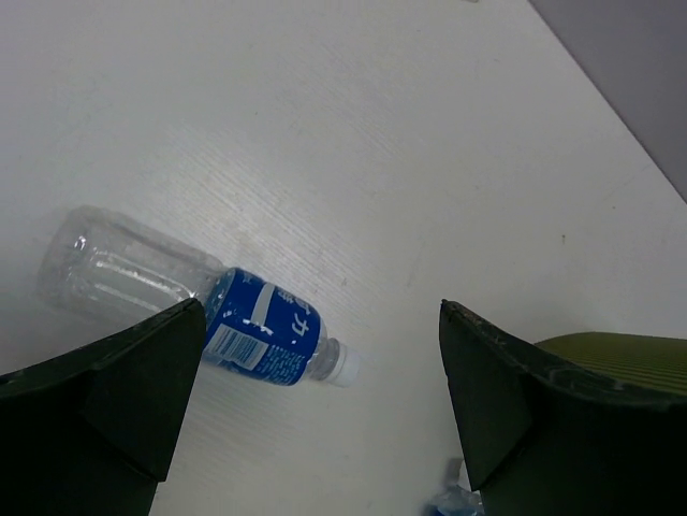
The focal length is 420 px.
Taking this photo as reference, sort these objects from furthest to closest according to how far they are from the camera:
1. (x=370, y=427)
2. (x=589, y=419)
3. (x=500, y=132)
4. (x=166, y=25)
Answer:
(x=500, y=132)
(x=370, y=427)
(x=166, y=25)
(x=589, y=419)

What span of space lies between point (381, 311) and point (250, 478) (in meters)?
0.166

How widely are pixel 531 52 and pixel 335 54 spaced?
0.223 metres

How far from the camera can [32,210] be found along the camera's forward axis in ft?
0.870

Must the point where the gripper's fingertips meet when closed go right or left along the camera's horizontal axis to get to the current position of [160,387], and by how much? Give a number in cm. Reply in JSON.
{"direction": "left", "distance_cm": 4.2}

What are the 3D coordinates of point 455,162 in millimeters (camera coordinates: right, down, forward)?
(112, -93, 393)

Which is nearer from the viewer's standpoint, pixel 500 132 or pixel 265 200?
pixel 265 200

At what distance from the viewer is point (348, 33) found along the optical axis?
1.152 feet

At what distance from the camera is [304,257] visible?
335 millimetres

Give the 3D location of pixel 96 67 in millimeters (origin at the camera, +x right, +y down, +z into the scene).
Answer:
(-161, -131, 280)

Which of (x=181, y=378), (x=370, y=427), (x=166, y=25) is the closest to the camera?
(x=181, y=378)

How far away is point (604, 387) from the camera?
2.88 inches

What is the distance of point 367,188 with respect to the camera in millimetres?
357

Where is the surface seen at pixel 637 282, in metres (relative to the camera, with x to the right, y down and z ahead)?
(0.357, 0.024, 0.494)

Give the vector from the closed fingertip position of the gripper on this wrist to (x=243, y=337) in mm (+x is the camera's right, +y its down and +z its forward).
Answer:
(-50, 28, 104)

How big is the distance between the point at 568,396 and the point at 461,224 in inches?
13.50

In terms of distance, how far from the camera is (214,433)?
12.10 inches

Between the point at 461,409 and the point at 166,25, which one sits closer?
the point at 461,409

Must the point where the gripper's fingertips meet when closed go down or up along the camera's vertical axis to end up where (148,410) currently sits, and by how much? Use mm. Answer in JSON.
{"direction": "down", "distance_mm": 21}

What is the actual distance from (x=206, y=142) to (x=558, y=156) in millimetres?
359

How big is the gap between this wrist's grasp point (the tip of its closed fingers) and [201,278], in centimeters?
18.1

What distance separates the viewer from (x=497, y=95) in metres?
0.412

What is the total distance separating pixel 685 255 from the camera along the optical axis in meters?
0.530

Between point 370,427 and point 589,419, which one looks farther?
point 370,427

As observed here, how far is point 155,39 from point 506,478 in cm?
33.1

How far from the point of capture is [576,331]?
0.454 metres

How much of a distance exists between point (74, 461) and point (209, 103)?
281 millimetres
